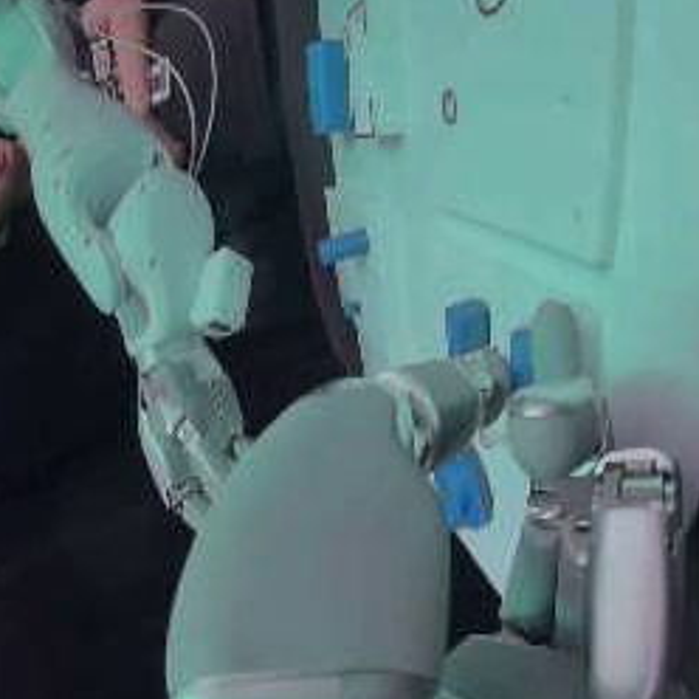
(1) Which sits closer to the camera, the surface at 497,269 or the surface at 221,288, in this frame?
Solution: Going with the surface at 497,269.
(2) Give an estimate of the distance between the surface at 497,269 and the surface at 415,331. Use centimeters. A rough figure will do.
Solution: Approximately 10 cm.
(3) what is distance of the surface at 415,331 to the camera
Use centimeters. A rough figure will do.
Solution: Roughly 25 cm from the viewpoint.
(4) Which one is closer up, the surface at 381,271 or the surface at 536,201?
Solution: The surface at 536,201 is nearer the lens.
